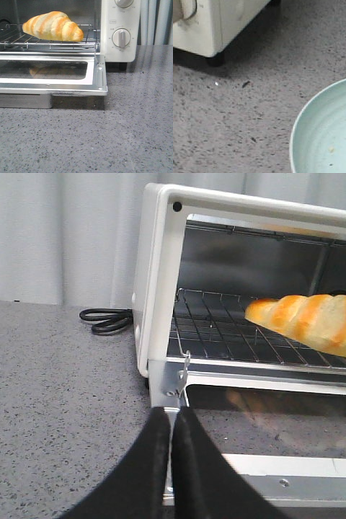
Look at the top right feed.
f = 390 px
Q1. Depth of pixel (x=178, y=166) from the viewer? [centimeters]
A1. Roughly 30.2 centimeters.

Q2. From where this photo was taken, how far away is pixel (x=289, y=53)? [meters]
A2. Roughly 0.423 meters.

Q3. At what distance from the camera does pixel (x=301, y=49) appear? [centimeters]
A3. Roughly 42.9 centimeters.

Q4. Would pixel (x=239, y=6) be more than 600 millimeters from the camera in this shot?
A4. Nope.

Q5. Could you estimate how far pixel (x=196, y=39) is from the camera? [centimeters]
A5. Roughly 35.7 centimeters.

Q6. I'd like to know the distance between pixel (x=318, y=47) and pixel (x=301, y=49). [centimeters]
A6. Roughly 1.9 centimeters.

